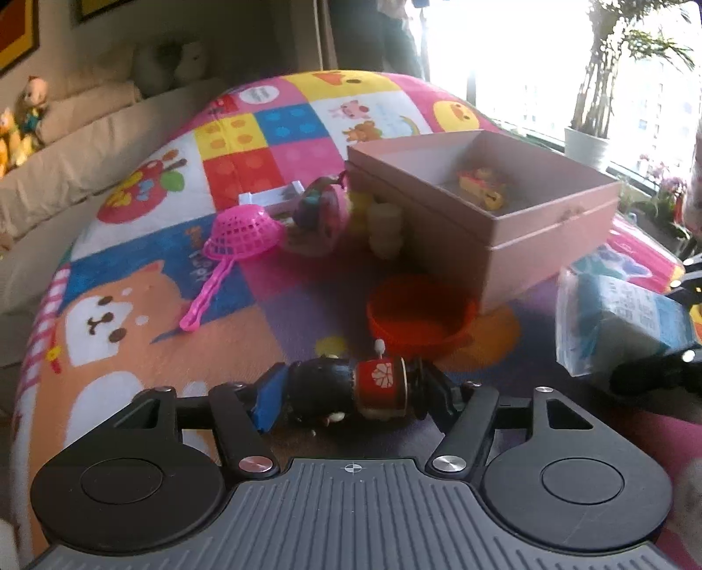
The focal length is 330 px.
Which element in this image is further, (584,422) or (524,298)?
(524,298)

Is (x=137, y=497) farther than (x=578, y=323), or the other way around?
(x=578, y=323)

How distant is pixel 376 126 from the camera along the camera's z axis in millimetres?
502

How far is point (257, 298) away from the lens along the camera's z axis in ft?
0.768

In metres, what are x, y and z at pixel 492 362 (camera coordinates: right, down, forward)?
(0.079, 0.042, 0.171)

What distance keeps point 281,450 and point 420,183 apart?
0.181m

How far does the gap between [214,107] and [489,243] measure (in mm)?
520

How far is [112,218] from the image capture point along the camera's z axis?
12.73 inches

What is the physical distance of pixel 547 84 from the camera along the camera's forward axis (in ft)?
5.560

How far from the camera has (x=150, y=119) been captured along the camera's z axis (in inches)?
34.64

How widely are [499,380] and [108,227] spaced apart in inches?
16.80

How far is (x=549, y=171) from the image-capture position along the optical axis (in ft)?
0.956

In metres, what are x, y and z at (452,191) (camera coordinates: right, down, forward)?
(0.115, -0.112, 0.354)

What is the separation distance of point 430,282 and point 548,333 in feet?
0.283

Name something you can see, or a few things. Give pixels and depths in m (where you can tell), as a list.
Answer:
- small black-and-red wind-up toy (351, 388): 0.129 m
- pale yellow toy (384, 226): 0.239 m
- red bowl (419, 314): 0.203 m
- colourful play mat (154, 351): 0.194 m
- beige sofa (66, 145)
- pink strainer (237, 246): 0.272 m

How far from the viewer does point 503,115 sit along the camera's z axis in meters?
2.228

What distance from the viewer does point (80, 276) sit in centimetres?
27.0

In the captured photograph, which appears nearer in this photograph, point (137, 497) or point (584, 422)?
point (137, 497)
